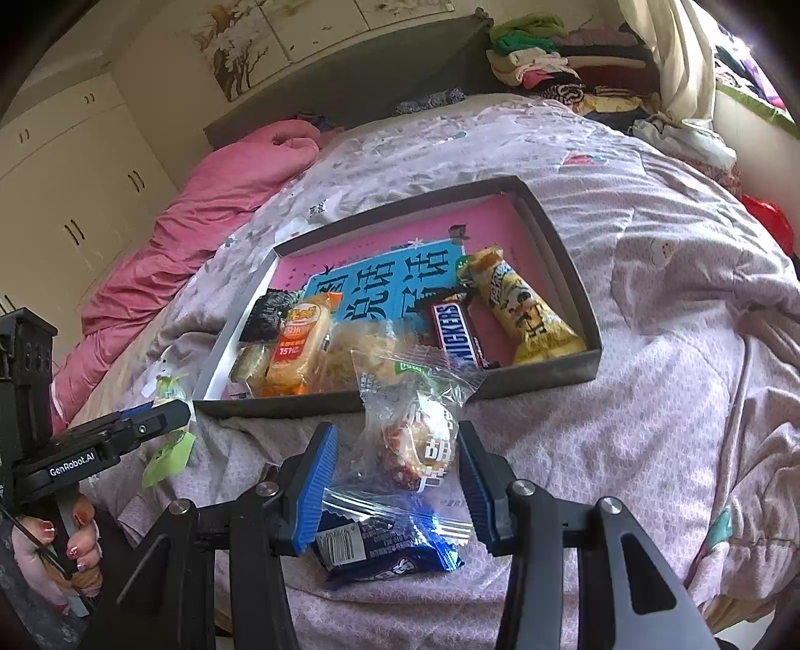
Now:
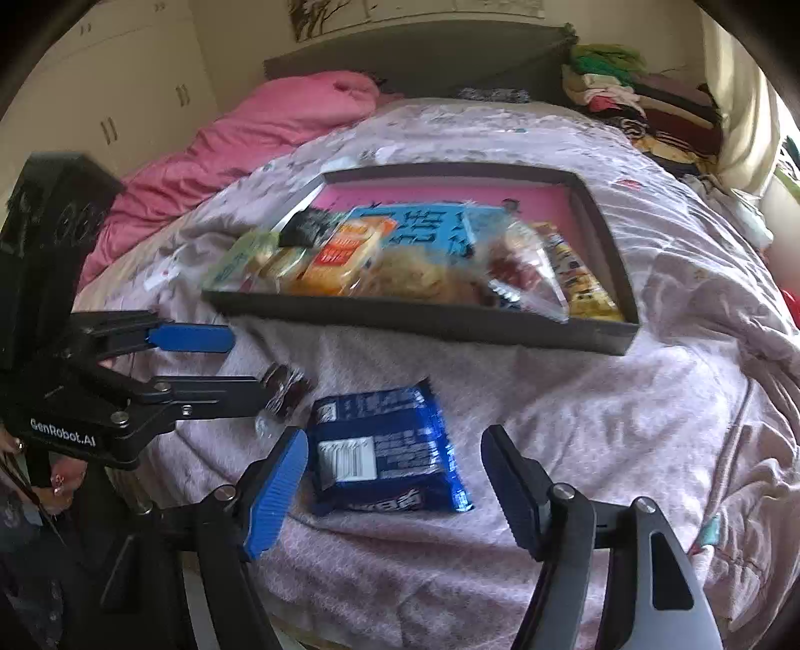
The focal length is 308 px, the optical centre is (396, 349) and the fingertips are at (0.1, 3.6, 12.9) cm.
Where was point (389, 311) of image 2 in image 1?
[348, 398]
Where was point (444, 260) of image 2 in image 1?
[397, 323]
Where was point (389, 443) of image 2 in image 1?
[373, 524]
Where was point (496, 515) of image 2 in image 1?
[485, 568]
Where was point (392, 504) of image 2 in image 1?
[389, 573]
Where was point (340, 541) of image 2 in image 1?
[353, 609]
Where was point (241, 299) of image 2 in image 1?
[224, 405]
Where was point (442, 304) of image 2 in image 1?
[392, 384]
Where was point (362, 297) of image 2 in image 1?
[320, 390]
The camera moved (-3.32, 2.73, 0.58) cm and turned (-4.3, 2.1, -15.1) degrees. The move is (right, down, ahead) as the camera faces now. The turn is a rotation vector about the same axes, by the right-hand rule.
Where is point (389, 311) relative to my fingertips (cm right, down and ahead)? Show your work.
Match in image 1: (348, 398)
Lens distortion: small
Without the rotation = (348, 398) rotated by (4.3, -2.1, 15.1) degrees = (329, 359)
Shift in x = 329 - 389 = -60 px
Pixels from centre = 329 - 396 = -67 px
Depth = (focal length * move right - pixels from centre * move ahead) / shift = (308 * (-3.32) - (-67) * 0.58) / (-60) = (-1022.56 - (-38.86)) / (-60) = -983.7 / (-60) = 16.4 cm
Right of the camera = (x - centre x) * depth / focal length = (389 - 396) * 16.4 / 308 = -0.4 cm
Down from the camera = (y - centre y) * depth / focal length = (311 - 349) * 16.4 / 308 = -2.0 cm
From the fingertips = (right, down, depth) - fingertips = (-0.4, -2.0, 16.4) - (0.1, 3.6, 12.9) = (-0.5, -5.6, 3.5) cm
Between the fingers? no
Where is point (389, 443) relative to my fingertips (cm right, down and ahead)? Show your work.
Match in image 1: (373, 524)
Lens distortion: too large to triangulate
Estimated depth ~ 12.9 cm
Right of the camera ~ -0.3 cm
Down from the camera ~ 4.1 cm
From the fingertips = (right, down, depth) - fingertips = (-0.3, 4.1, 12.9) - (0.1, 3.6, 12.9) = (-0.4, 0.5, 0.0) cm
Between the fingers? yes
